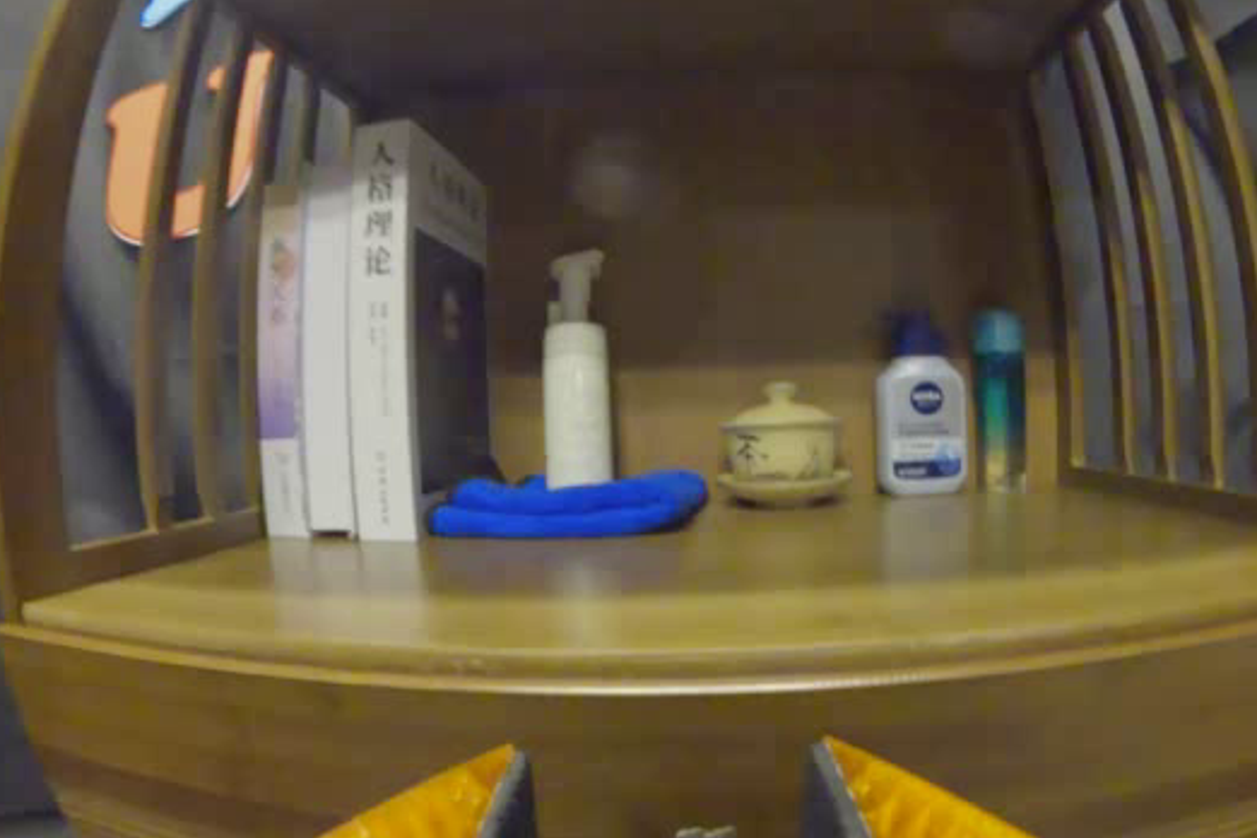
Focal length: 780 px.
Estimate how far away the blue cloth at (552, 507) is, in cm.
44.9
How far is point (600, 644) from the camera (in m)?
0.21
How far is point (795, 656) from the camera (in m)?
0.20
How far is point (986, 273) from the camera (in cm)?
57.4
